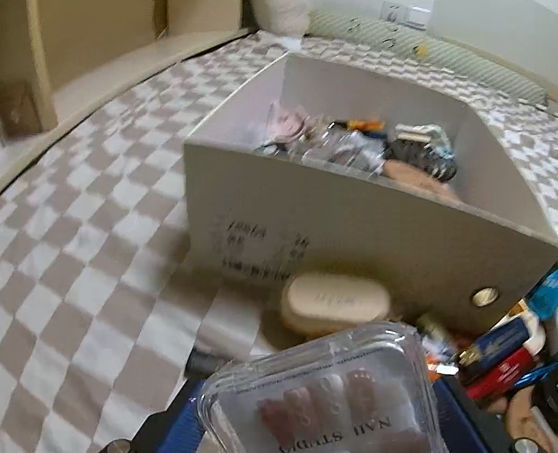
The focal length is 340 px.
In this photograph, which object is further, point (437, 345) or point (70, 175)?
point (70, 175)

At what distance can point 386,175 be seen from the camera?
29.6cm

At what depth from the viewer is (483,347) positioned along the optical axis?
190 millimetres

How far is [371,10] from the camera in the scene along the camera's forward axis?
3.324 ft

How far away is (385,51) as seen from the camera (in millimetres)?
962

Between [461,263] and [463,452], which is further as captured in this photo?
[461,263]

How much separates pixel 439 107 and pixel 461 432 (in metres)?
0.445

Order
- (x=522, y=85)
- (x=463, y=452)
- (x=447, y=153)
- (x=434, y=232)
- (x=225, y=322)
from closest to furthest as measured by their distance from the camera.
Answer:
(x=463, y=452), (x=434, y=232), (x=225, y=322), (x=447, y=153), (x=522, y=85)

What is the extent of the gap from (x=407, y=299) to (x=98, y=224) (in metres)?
0.280

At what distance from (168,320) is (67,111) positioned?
1.463 ft

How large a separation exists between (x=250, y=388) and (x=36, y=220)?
323 millimetres

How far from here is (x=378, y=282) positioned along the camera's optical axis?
8.27 inches

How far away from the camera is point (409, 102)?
41.9 centimetres

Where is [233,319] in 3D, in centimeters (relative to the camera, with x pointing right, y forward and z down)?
(-3.3, 23.0, 6.5)

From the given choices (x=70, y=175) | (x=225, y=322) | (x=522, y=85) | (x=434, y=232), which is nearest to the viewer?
(x=434, y=232)

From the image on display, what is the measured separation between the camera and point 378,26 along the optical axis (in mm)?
963

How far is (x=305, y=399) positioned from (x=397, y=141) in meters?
0.362

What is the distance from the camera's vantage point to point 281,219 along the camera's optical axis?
209 mm

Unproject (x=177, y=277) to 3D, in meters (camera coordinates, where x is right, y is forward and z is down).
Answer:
(-0.080, 0.251, 0.037)

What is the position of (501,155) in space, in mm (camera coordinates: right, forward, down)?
(221, 282, -85)

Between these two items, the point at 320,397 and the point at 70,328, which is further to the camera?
the point at 70,328

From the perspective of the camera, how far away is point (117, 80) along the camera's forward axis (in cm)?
54.8

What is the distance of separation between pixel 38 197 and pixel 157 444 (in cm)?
36.2
